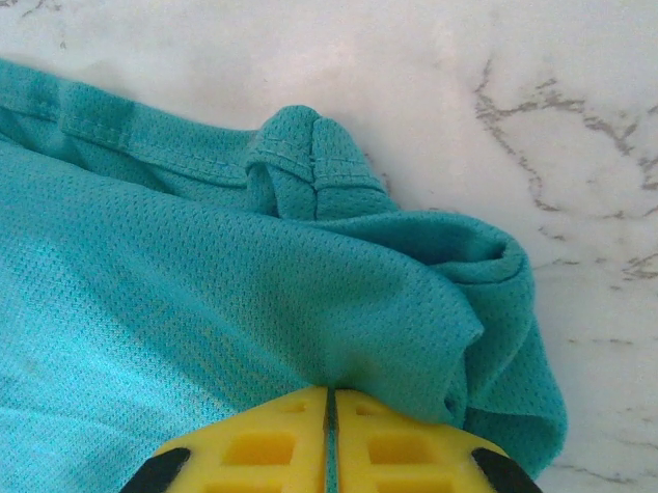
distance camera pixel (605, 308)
6.9 cm.
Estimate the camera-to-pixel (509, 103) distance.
7.0 cm.
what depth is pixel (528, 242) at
7.3 cm.
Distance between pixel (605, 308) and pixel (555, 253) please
1.2 cm.
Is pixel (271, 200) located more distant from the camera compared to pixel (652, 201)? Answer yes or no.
Yes.
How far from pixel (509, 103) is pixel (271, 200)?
5.0 cm.
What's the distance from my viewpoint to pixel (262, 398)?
9.0 cm.
